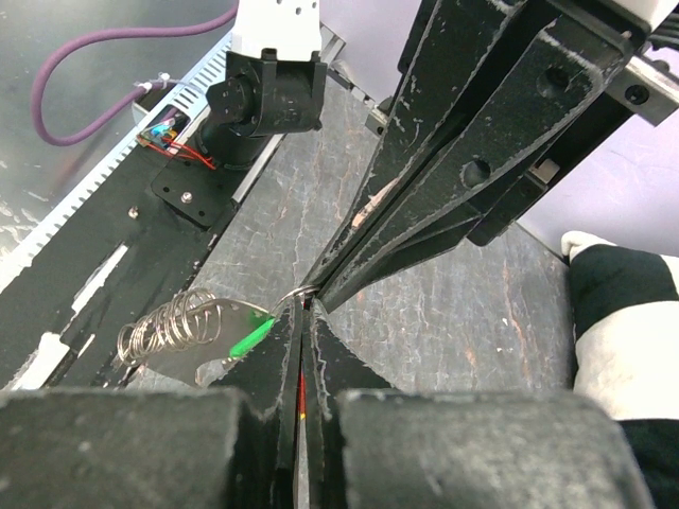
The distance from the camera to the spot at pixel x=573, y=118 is 5 inches.
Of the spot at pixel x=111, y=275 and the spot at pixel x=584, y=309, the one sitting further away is the spot at pixel x=584, y=309.
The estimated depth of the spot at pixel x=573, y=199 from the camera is 31 inches.
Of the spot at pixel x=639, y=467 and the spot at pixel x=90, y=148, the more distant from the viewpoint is the spot at pixel x=639, y=467.
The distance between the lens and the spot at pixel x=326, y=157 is 23 inches.
